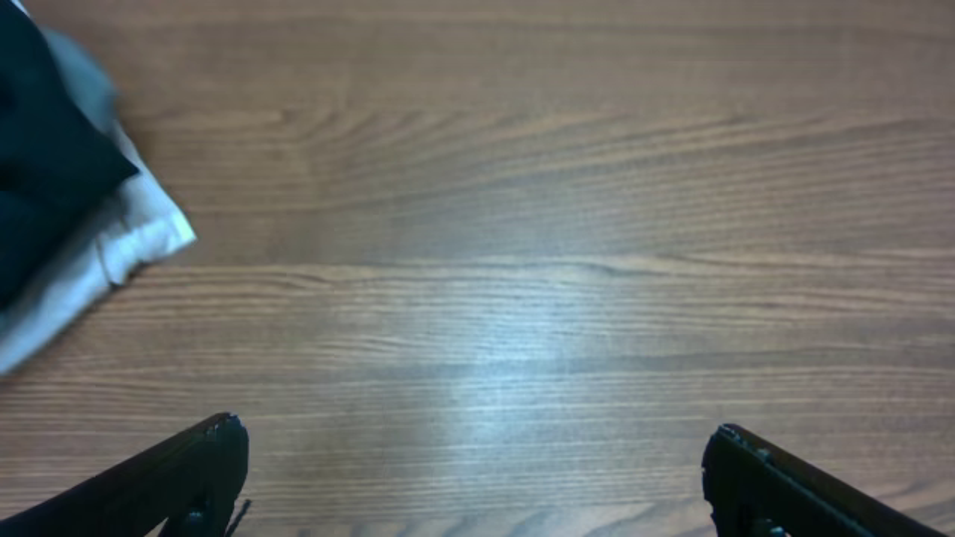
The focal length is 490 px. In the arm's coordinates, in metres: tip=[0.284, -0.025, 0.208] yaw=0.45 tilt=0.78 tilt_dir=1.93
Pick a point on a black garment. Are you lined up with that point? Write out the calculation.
Black garment: pixel (64, 166)
Going straight down, the gripper lands at: (442, 434)
Gap right in the image ≈ -0.189 m
Gap up in the image ≈ 0.119 m
Image right, in the arm's axes = (cos(yaw), sin(yaw)) = (cos(0.45), sin(0.45)) = (0.900, 0.435)
Image up, in the arm's axes = (-sin(yaw), cos(yaw)) = (-0.435, 0.900)
Move = gap right × image right + gap up × image up = -0.189 × (0.900, 0.435) + 0.119 × (-0.435, 0.900) = (-0.222, 0.025) m
Target = tip + move = (0.284, -0.025) + (-0.222, 0.025) = (0.062, 0.000) m
Distance to move = √((-0.222)² + 0.025²) = 0.223 m
Lined up (within 0.02 m)? 0.223 ≥ 0.02, so no
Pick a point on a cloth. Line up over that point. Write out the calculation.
Cloth: pixel (138, 230)
Going straight down, the gripper lands at: (442, 434)
Gap right in the image ≈ -0.192 m
Gap up in the image ≈ 0.115 m
Image right, in the arm's axes = (cos(yaw), sin(yaw)) = (cos(0.45), sin(0.45)) = (0.900, 0.435)
Image up, in the arm's axes = (-sin(yaw), cos(yaw)) = (-0.435, 0.900)
Move = gap right × image right + gap up × image up = -0.192 × (0.900, 0.435) + 0.115 × (-0.435, 0.900) = (-0.223, 0.020) m
Target = tip + move = (0.284, -0.025) + (-0.223, 0.020) = (0.061, -0.005) m
Distance to move = √((-0.223)² + 0.020²) = 0.224 m
Lined up before the move (within 0.02 m)? 0.224 ≥ 0.02, so no
